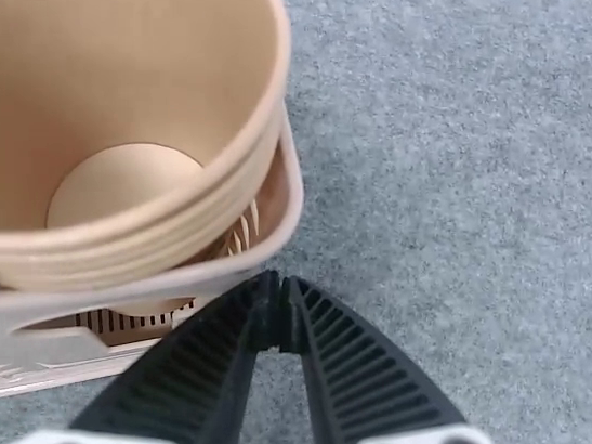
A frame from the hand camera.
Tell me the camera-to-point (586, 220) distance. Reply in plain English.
It's about 31.8 centimetres away.
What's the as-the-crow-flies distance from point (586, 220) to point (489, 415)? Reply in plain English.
~14.6 centimetres
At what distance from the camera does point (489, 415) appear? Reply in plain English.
Depth: 26.0 centimetres.
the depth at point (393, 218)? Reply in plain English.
29.0 centimetres, roughly.
